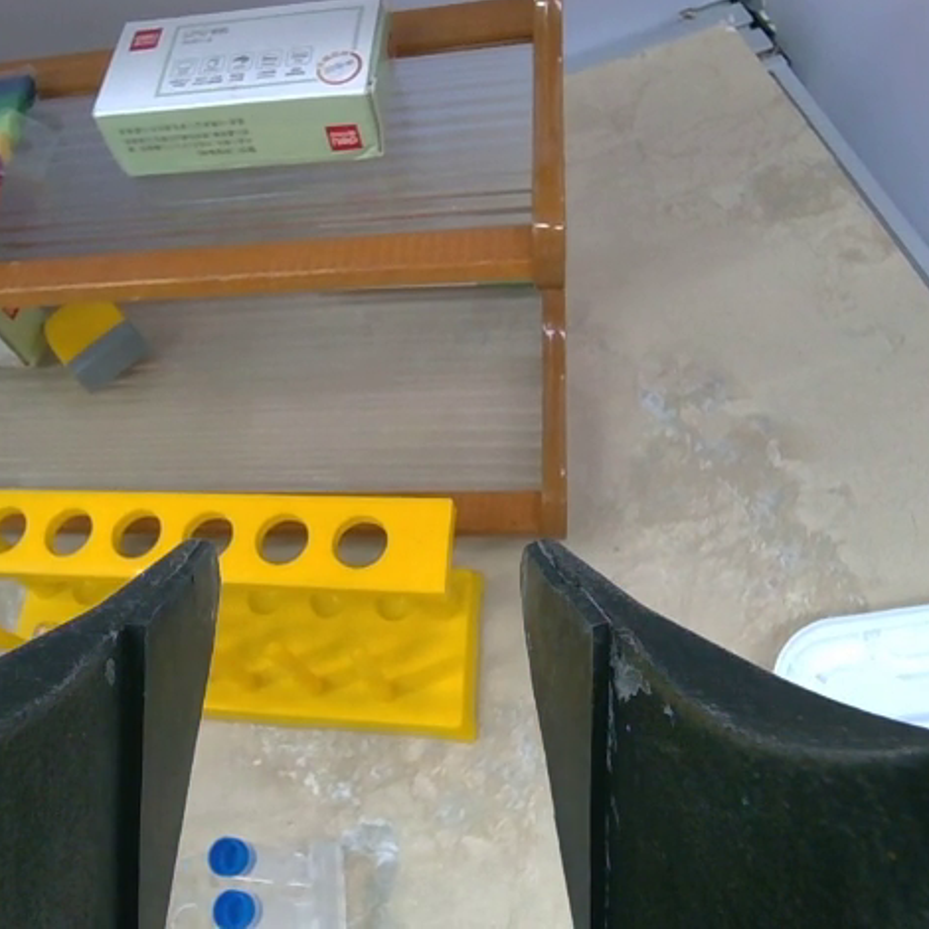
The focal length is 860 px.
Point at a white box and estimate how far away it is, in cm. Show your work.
Location: (236, 89)
Edges: (94, 104), (380, 76)
Apparent size = sqrt((380 - 94)**2 + (104 - 76)**2) = 287 px
Actual size ~ 11.3 cm
Depth = focal length * actual size / apparent size = 860 * 11.3 / 287 = 33.9 cm
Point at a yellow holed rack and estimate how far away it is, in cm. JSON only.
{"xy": [346, 641], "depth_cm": 39.3}
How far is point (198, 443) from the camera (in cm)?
47.7
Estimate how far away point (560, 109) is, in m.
0.301
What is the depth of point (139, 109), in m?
0.325
